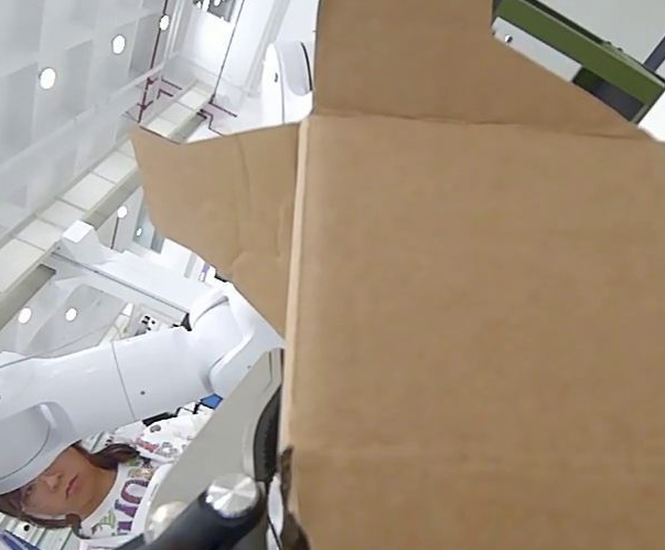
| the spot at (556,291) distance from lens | 0.08 metres. |
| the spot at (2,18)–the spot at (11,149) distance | 1.33 metres. |
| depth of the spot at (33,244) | 5.64 metres. |
